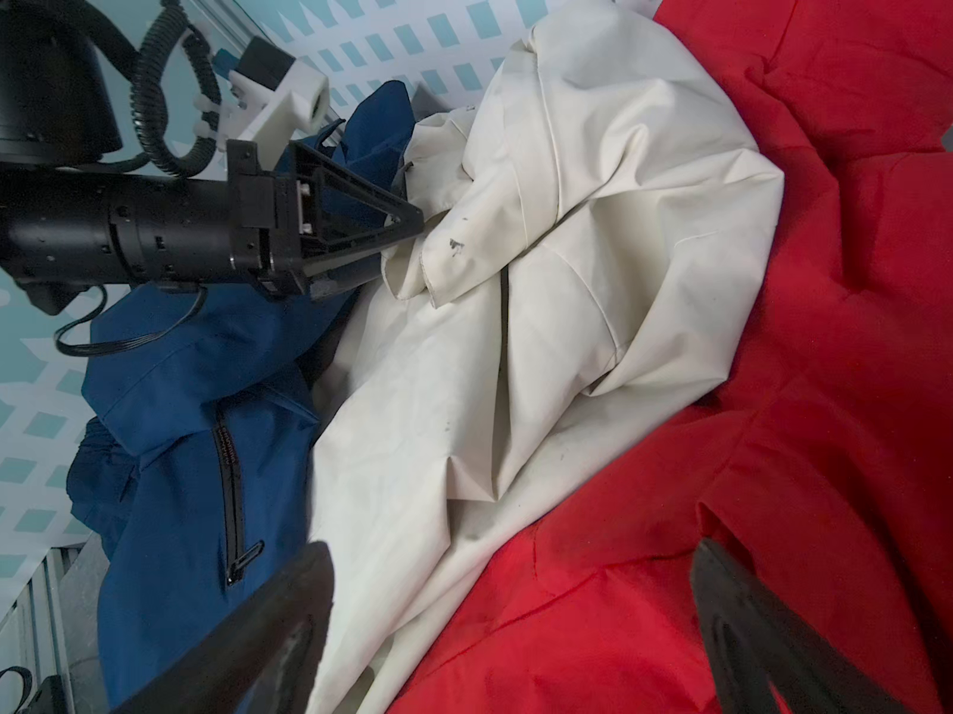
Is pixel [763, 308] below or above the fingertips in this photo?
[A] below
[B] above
[B]
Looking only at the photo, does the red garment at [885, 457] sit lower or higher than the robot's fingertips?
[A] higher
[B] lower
[A]
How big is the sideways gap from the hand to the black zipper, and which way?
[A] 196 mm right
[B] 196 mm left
[B]
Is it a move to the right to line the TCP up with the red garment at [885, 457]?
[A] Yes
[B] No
[A]
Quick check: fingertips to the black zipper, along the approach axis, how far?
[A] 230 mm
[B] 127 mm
[B]
